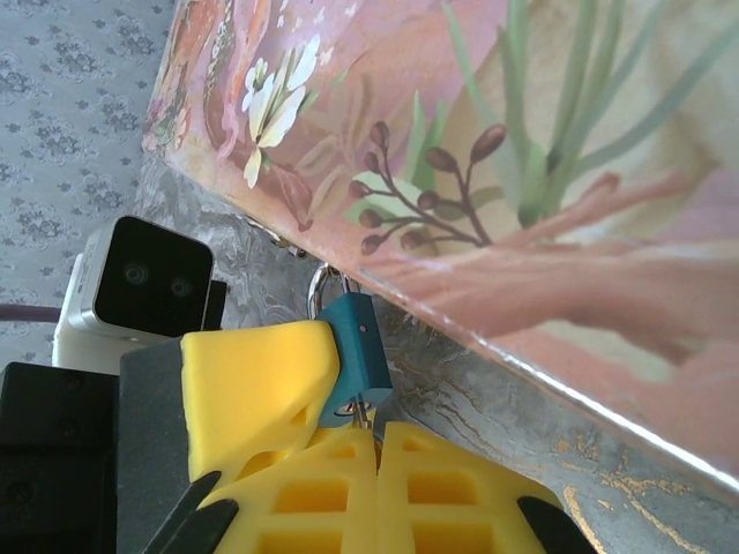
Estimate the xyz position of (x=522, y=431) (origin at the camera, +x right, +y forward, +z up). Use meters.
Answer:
(0.045, 0.133, -0.046)

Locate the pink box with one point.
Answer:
[520,173]

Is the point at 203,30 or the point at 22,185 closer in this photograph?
the point at 203,30

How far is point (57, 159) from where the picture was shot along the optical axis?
60.0cm

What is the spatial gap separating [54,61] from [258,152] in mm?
681

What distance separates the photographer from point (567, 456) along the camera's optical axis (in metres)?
0.122

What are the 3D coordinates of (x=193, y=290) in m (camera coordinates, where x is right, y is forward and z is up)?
(-0.071, 0.179, -0.005)

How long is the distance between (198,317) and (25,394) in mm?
65

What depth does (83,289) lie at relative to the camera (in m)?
0.158

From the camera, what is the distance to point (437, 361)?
0.162 metres

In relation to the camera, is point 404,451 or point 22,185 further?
point 22,185

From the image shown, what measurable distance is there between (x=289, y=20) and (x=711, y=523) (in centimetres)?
14.7

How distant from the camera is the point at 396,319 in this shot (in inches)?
7.16

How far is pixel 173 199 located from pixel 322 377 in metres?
0.423

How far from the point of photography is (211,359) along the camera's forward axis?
104 mm

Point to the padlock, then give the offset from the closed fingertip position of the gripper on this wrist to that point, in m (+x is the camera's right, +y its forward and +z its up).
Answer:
(356, 347), offset (-0.004, 0.007, 0.020)

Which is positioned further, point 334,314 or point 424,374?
point 424,374

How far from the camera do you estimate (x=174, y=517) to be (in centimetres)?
9.3

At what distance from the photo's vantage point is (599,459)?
0.380ft
